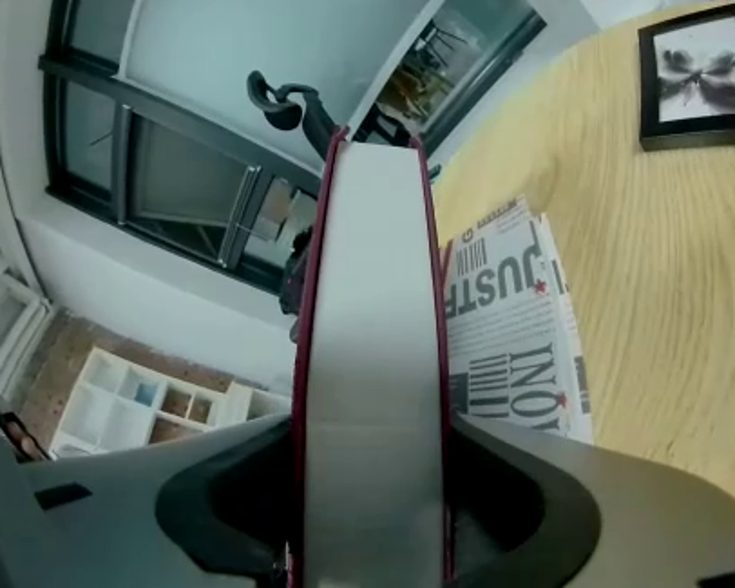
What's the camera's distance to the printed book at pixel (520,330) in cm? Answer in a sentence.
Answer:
The printed book at pixel (520,330) has a depth from the camera of 15.7 cm.
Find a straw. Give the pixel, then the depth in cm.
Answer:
I'd need a view that shows the straw, and this one doesn't.
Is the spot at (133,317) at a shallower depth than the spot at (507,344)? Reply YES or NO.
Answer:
NO
